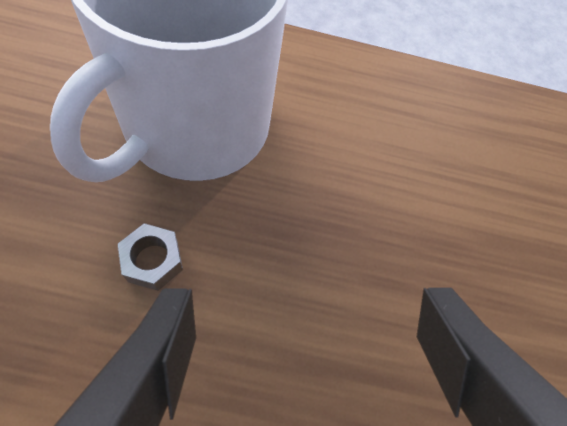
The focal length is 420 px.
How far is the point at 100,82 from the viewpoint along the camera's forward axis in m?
0.15

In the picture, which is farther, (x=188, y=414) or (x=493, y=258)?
(x=493, y=258)

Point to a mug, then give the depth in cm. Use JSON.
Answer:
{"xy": [174, 84], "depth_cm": 15.6}

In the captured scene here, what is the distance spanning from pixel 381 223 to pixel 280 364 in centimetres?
9.1

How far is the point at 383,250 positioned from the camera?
220 millimetres

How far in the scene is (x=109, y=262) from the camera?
200 mm

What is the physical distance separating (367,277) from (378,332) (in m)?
0.03

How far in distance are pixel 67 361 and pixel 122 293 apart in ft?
0.12

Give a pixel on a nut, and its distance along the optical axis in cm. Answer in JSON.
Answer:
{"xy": [143, 242], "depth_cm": 19.8}

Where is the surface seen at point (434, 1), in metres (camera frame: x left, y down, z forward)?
(-0.615, -0.860, 1.695)

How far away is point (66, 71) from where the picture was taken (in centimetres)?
24.3

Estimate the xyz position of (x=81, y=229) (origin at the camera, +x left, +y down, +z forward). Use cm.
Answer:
(10.0, 0.8, 20.5)

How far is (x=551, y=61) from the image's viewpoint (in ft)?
5.34

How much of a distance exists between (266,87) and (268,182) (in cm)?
5.7

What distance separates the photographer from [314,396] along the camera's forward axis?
18.6cm

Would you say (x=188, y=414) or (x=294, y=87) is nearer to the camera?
(x=188, y=414)

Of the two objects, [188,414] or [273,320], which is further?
[273,320]

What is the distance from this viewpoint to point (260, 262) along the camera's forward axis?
8.22 inches

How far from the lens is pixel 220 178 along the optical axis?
226 mm
